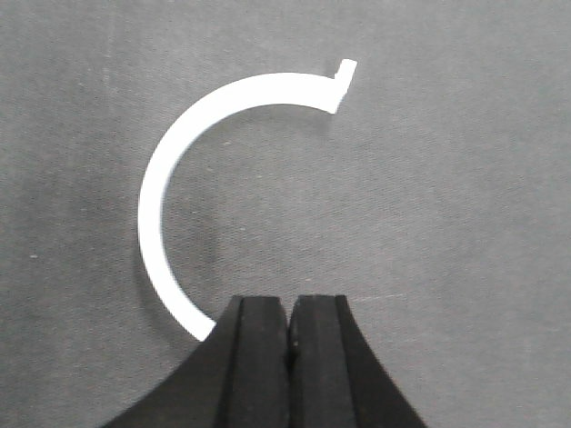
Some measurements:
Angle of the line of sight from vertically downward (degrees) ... 13
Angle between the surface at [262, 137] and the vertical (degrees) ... 90
